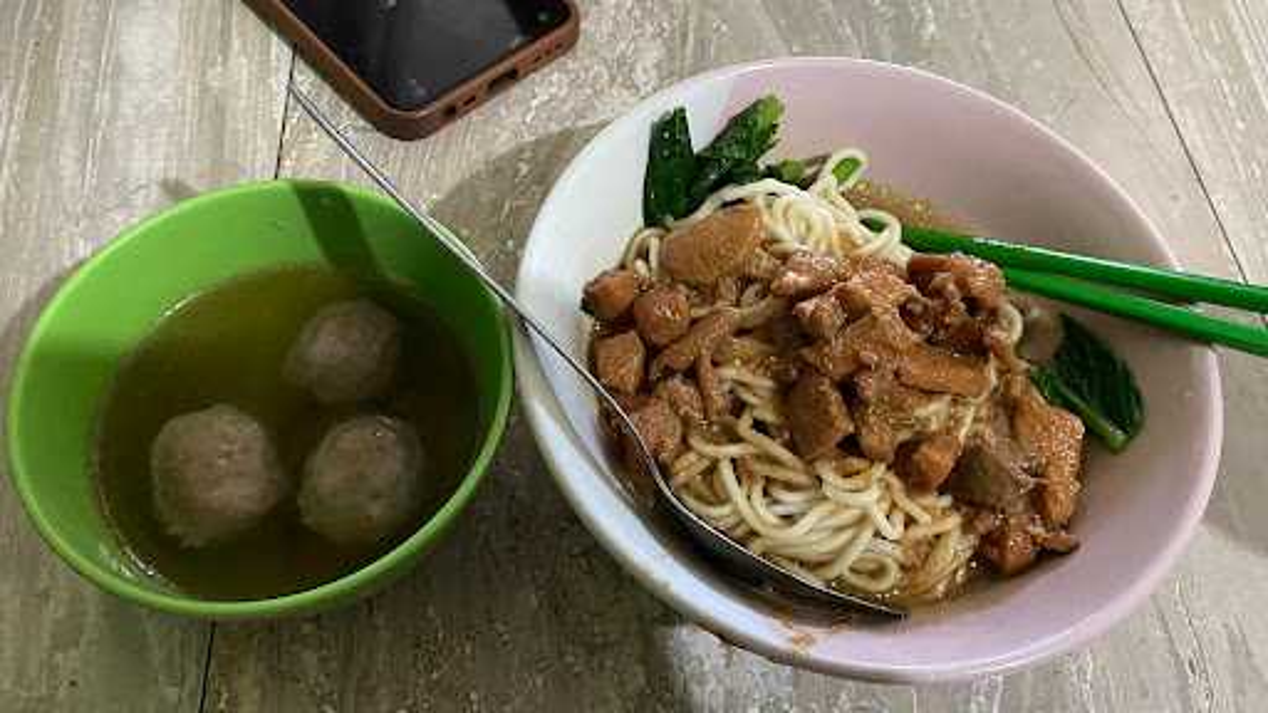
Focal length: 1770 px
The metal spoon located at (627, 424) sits 45.0 centimeters from the camera.
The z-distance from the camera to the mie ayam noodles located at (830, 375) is 45.7 centimeters.
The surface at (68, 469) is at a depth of 43.7 centimeters.
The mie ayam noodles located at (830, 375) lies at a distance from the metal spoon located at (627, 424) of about 5.4 centimeters.
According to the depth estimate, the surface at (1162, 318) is 45.9 centimeters from the camera.
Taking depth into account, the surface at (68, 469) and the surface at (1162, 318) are 28.0 centimeters apart.
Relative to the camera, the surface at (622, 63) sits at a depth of 58.6 centimeters.
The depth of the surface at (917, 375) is 46.2 centimeters.
